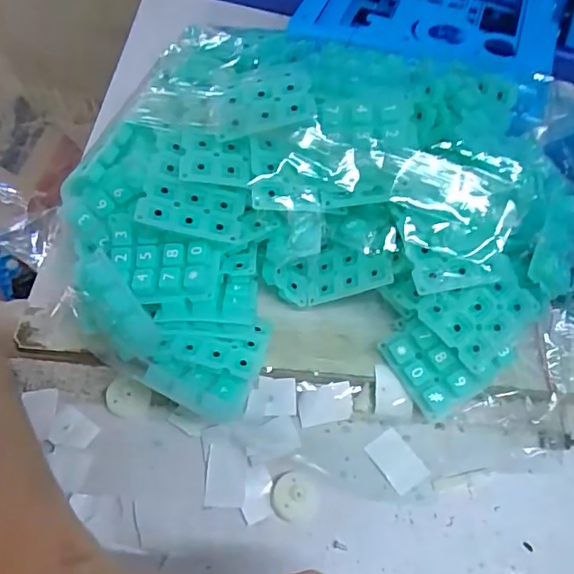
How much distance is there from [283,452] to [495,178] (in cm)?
17.0

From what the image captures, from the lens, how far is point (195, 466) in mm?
280

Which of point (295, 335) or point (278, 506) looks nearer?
point (278, 506)

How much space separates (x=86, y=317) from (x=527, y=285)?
0.224m

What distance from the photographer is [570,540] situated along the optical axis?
10.41 inches

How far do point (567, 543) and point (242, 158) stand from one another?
248 millimetres

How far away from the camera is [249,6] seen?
19.02 inches

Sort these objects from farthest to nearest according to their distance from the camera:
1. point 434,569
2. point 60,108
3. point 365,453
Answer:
point 60,108 → point 365,453 → point 434,569

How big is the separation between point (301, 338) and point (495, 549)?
143mm

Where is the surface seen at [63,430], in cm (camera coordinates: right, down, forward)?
(-11.6, 7.5, 28.3)

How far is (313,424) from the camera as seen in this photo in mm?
292

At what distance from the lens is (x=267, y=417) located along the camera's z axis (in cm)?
29.1

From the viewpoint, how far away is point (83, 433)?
0.938 feet

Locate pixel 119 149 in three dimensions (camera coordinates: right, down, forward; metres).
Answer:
(-0.088, -0.072, 0.290)

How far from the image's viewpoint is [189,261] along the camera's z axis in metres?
0.275

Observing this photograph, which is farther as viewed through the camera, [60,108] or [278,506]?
[60,108]

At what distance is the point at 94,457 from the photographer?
28.2 centimetres

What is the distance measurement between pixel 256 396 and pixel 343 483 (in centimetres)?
6.4

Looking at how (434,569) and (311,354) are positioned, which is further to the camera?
(311,354)

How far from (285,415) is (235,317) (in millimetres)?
62

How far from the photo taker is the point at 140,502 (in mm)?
274

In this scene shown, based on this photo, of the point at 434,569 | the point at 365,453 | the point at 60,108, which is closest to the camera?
the point at 434,569

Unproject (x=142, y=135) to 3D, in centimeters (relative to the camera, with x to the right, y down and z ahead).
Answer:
(-7.6, -7.9, 28.8)
